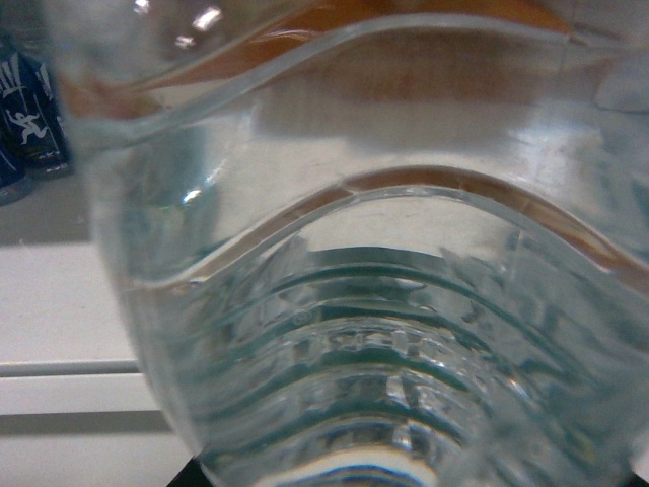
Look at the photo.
The point at x=273, y=424 vs the point at x=91, y=369: is the first one farther from the camera? Answer in JSON.
Answer: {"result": false}
The point at x=32, y=81 vs the point at x=244, y=449: is the first one farther from the camera? Answer in JSON.
Answer: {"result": true}
The point at x=38, y=341 vs the point at x=34, y=95: is the first one farther from the camera? Answer in JSON.
Answer: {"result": false}
camera to the point at x=33, y=49 distance pls
Measure in m. Answer in JSON.
Answer: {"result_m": 0.389}
